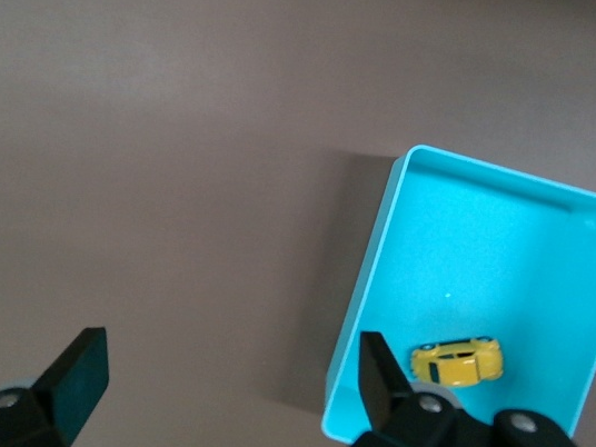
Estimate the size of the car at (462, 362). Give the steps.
Actual size ≈ 10.5 cm
Edges: (411, 369), (502, 358)
Size in pixels = √((502 − 411)² + (369 − 358)²) = 92 px
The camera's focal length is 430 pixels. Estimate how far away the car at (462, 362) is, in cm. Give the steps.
Depth = focal length × actual size ÷ size in pixels = 430 × 10.5 ÷ 92 = 49.1 cm
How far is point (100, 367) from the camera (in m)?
0.14
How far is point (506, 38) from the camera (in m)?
0.51
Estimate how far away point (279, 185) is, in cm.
54.3
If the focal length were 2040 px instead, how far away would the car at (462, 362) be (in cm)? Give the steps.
Depth = focal length × actual size ÷ size in pixels = 2040 × 10.5 ÷ 92 = 232.8 cm
